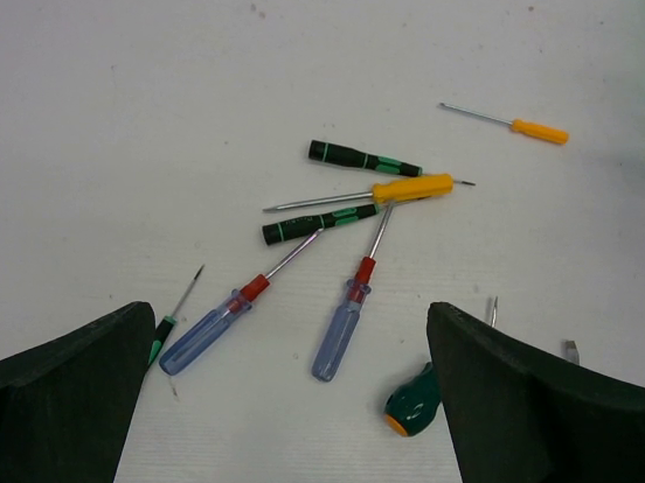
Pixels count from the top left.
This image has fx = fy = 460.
(1) What's the camera depth reading for pixel (477,375)?
[A] 19 centimeters
[B] 6 centimeters
[C] 11 centimeters
[D] 33 centimeters
Solution: C
(2) Check whether pixel (105,349) lies at a greater depth than pixel (27,274).
[A] Yes
[B] No
Solution: B
(3) From the camera, how far is pixel (515,56)?
[A] 176 centimeters
[B] 44 centimeters
[C] 22 centimeters
[D] 88 centimeters
Solution: B
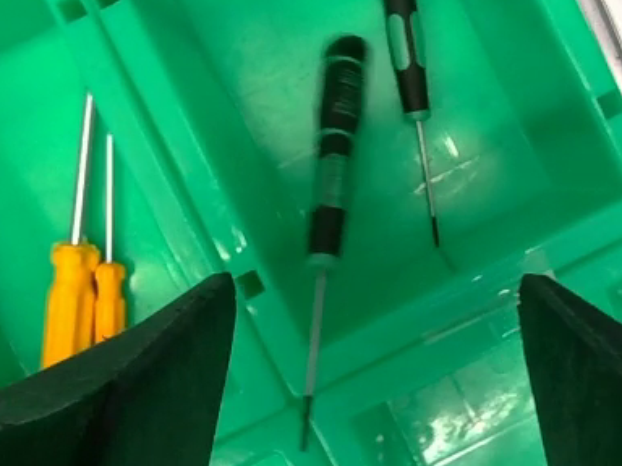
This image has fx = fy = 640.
(4) What's the camera depth reading for pixel (65,421)?
[A] 7 centimeters
[B] 4 centimeters
[C] 2 centimeters
Solution: A
(5) Check whether pixel (400,338) lies at a greater depth than pixel (342,62).
[A] Yes
[B] No
Solution: B
(6) From the camera, how far is pixel (196,455)?
[A] 6 centimeters
[B] 12 centimeters
Solution: B
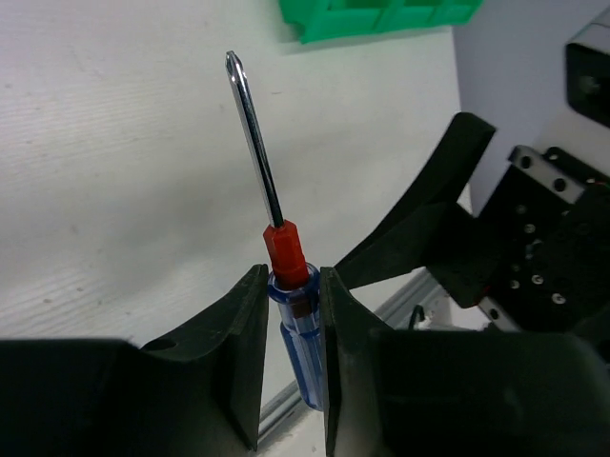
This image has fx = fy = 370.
(7) What's the camera depth reading for pixel (108,321)?
[A] 111 centimeters
[B] 24 centimeters
[C] 40 centimeters
[D] 67 centimeters
Solution: B
(8) Check whether pixel (289,189) lies at a greater depth than pixel (210,388).
[A] Yes
[B] No
Solution: A
(9) From the camera, how far is pixel (210,391)?
[A] 16 centimeters
[B] 10 centimeters
[C] 6 centimeters
Solution: C
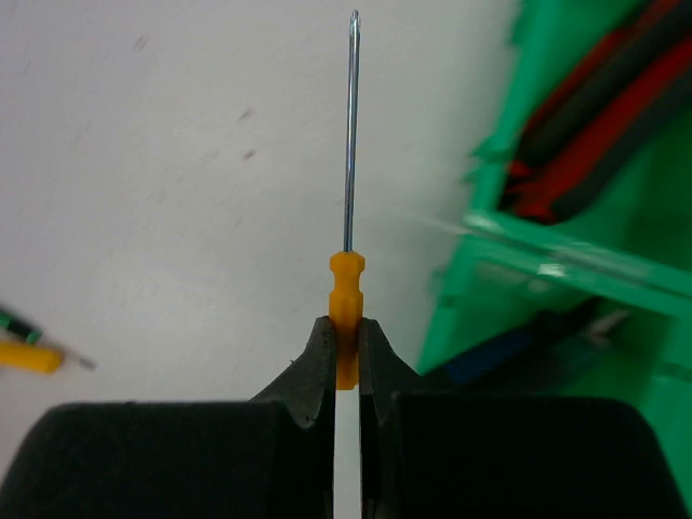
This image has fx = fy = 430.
(10) What's the camera depth reading for pixel (522,366)?
[A] 13 centimeters
[B] 35 centimeters
[C] 21 centimeters
Solution: C
(11) Check whether pixel (183,281) lies at a greater depth than pixel (177,490).
[A] No
[B] Yes
Solution: B
(12) From the camera, how far is pixel (159,24)?
[A] 20 centimeters
[B] 62 centimeters
[C] 42 centimeters
[D] 29 centimeters
Solution: D
